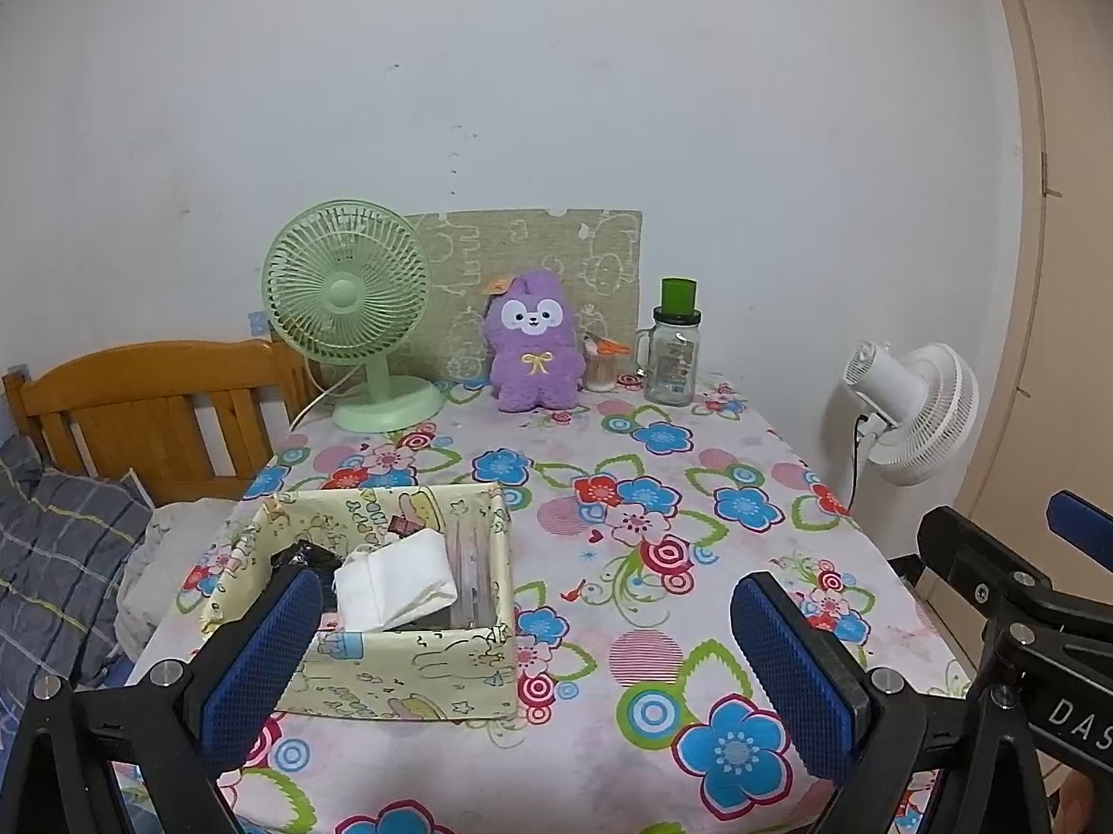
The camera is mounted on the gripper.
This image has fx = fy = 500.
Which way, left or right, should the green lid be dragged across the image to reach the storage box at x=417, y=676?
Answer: left
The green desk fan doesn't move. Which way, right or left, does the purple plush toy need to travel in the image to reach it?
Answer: left
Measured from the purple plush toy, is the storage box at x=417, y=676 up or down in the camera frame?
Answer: down
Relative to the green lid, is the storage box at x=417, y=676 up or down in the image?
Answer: down
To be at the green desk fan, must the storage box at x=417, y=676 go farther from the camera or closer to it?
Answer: farther
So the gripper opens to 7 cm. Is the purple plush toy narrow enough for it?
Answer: nope
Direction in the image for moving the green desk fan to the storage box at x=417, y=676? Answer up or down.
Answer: down
